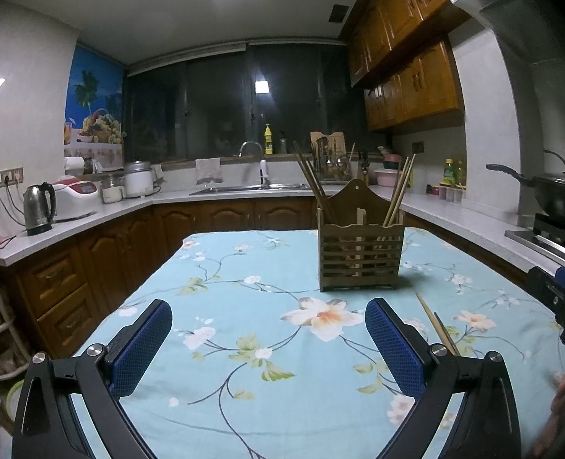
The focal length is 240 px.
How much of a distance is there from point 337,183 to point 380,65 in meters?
0.974

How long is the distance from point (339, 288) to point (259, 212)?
110.2 centimetres

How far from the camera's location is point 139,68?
1.711 metres

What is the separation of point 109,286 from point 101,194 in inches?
36.32

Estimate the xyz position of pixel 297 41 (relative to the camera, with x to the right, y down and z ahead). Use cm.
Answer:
(18.0, -179.4, 172.8)

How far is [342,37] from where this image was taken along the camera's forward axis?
1647 mm

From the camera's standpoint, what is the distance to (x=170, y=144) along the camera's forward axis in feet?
6.507

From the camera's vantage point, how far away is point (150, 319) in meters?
0.080

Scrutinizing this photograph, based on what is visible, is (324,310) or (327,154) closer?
(324,310)

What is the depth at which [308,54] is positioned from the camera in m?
1.800

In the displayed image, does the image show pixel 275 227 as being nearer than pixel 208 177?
Yes

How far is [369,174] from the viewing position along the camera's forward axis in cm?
179.4

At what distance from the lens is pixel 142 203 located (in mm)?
1303

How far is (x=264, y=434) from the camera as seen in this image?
142 millimetres

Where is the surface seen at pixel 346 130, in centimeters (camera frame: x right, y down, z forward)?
(59.0, -88.9, 195.0)

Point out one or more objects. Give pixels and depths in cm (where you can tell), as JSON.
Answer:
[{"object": "kettle", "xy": [39, 209]}, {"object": "slatted wooden utensil holder", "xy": [360, 256], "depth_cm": 37.1}, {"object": "sink", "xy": [251, 188]}, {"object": "rice cooker", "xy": [75, 196], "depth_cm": 81.4}]

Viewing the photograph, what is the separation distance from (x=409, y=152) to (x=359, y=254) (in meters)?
1.775
